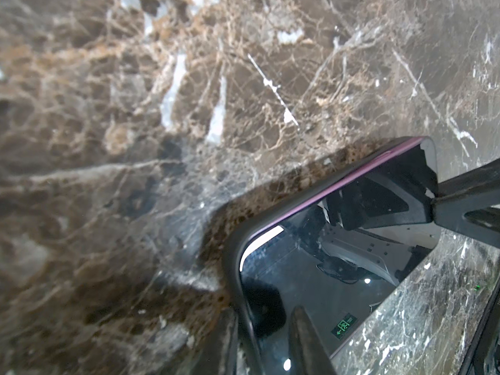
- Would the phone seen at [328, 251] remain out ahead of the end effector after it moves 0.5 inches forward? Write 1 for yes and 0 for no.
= 1
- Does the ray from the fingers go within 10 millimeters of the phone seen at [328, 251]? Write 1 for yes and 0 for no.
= 0
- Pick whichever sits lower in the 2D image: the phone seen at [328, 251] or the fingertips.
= the fingertips
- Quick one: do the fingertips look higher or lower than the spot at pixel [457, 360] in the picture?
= higher
